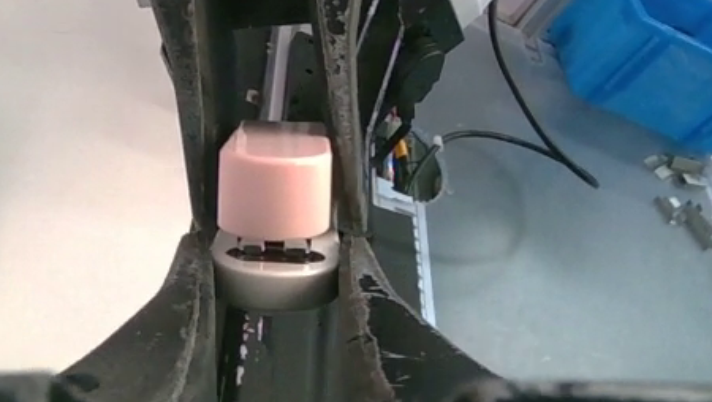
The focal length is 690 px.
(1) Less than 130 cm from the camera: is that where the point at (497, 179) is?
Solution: yep
